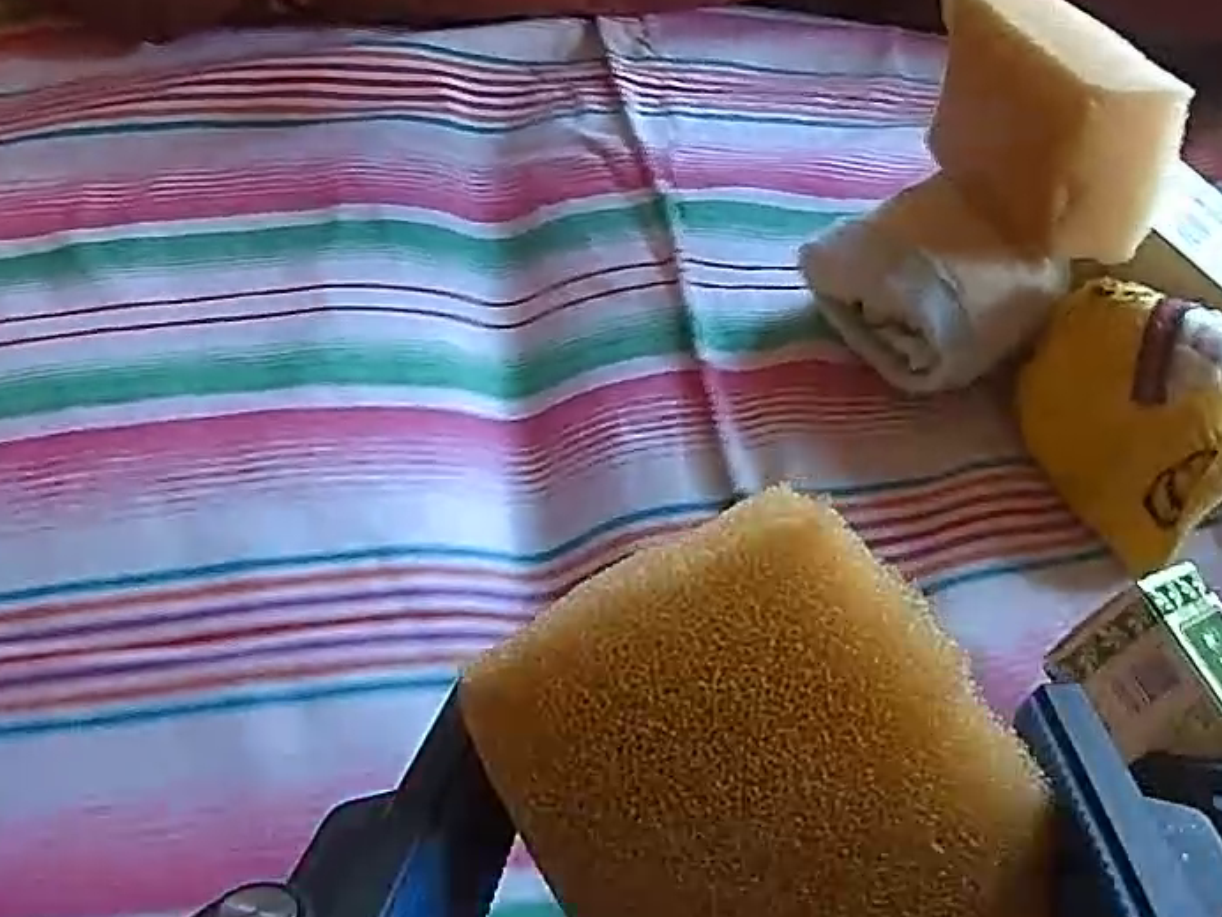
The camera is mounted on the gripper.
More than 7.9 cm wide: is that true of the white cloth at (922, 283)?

no

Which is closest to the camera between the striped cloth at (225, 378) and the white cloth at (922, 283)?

The striped cloth is nearer.

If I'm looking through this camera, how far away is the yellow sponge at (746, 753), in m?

I'd estimate 0.092 m.

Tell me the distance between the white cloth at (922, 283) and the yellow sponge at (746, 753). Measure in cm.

Roughly 18.9 cm.

